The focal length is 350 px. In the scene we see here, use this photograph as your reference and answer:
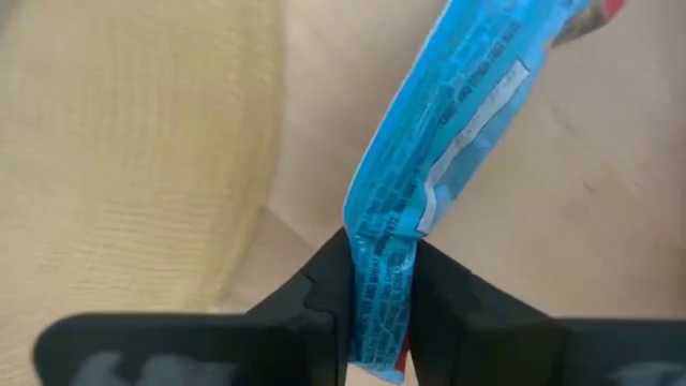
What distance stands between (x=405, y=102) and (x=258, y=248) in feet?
0.262

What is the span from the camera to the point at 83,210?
12.6 centimetres

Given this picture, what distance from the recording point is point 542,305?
0.129 m

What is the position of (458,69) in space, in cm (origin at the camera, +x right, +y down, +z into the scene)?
(2.3, -2.5, 7.0)

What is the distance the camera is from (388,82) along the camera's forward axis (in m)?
0.110

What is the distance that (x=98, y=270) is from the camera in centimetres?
13.2

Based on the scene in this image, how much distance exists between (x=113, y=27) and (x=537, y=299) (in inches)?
6.82

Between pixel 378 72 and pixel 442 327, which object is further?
pixel 378 72

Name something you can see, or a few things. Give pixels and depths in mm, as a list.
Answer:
- blue foil-wrapped granola bar (445, 161): 76 mm

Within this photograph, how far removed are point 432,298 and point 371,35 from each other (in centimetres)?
7.9

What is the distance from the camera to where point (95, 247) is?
0.130 m

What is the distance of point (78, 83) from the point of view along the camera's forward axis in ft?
0.369

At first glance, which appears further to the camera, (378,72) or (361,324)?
(378,72)

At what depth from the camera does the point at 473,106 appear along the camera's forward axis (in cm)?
7.2

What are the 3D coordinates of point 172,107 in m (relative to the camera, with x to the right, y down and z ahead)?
(-0.056, -0.028, 0.113)

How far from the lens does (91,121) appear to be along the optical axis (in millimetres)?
116

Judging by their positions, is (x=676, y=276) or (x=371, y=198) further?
(x=676, y=276)

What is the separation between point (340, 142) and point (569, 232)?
0.086m
